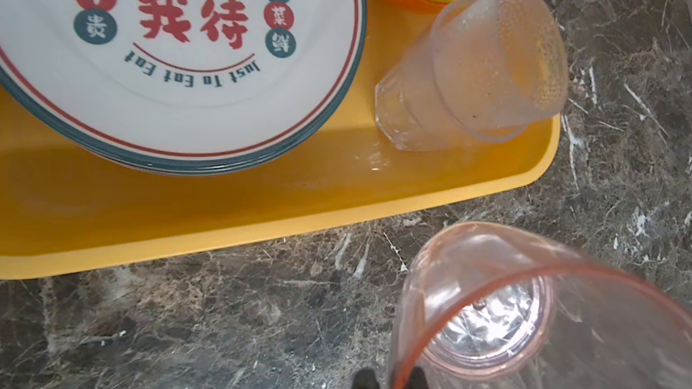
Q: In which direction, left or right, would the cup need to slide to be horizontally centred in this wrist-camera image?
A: left
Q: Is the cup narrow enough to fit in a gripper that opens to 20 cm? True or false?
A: true
